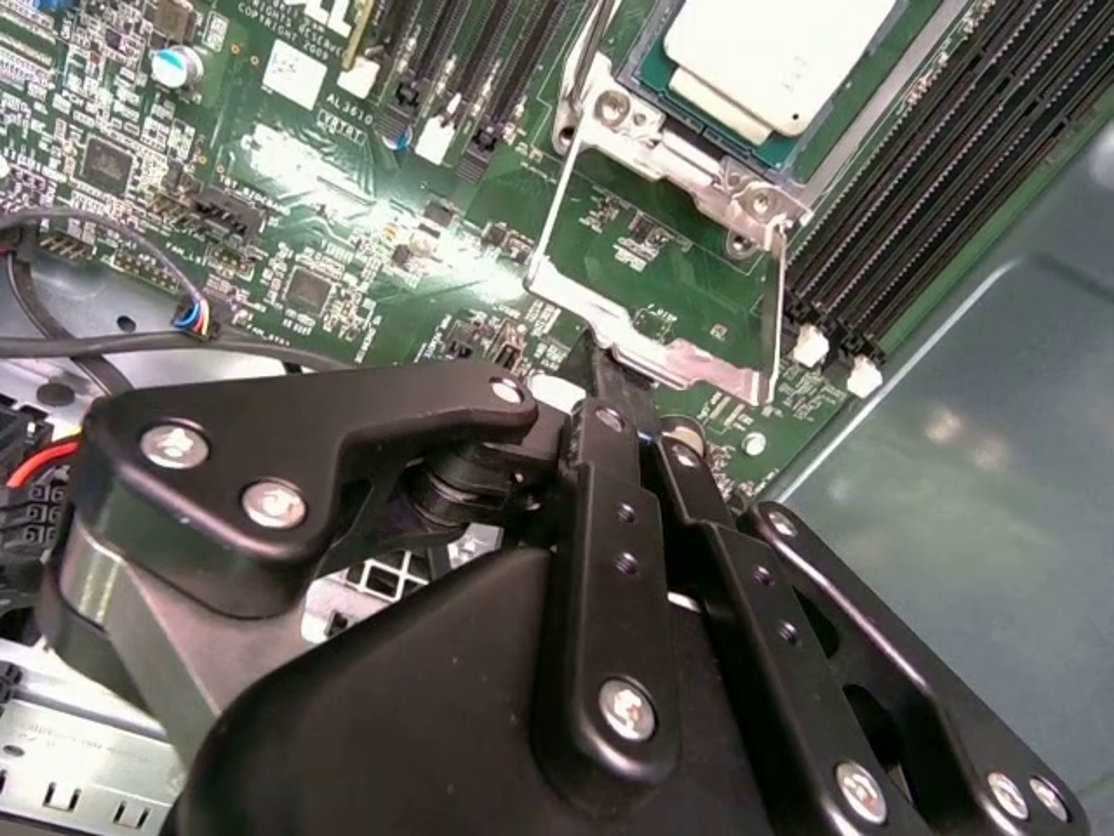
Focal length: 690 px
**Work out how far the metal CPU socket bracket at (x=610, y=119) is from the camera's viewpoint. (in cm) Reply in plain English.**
The distance between the camera and the metal CPU socket bracket at (x=610, y=119) comes out to 16.9 cm.

